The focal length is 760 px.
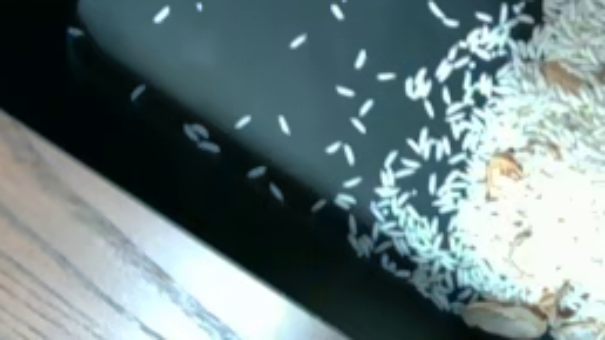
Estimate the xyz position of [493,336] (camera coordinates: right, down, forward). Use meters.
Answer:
(0.064, 0.056, 0.250)

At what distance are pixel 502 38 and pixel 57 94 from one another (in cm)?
13.7

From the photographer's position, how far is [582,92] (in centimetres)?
22.4

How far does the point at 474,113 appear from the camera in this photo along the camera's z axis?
0.781ft

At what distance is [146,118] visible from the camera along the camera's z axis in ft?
0.847

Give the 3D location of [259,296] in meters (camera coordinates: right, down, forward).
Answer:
(-0.013, 0.043, 0.268)

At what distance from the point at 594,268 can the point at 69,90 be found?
0.175 metres

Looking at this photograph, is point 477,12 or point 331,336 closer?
point 477,12

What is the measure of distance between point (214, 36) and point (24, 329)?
123 millimetres

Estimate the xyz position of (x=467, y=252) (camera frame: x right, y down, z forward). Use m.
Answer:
(0.055, 0.027, 0.247)

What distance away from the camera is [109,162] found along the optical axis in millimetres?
233

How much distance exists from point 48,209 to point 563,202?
0.171 m

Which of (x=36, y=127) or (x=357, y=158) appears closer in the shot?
(x=36, y=127)

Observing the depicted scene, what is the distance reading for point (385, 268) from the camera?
0.833 feet

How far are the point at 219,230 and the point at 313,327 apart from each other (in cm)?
5.6

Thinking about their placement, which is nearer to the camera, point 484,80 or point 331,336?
point 484,80

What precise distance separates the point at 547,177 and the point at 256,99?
9.6cm

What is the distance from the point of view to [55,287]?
28.0cm

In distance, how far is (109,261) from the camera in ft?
0.901

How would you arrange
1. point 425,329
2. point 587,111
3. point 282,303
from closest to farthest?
point 587,111 → point 425,329 → point 282,303

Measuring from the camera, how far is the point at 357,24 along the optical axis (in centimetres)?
24.1

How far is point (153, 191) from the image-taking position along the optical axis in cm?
23.4

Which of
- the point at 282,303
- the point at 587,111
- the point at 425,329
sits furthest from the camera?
the point at 282,303
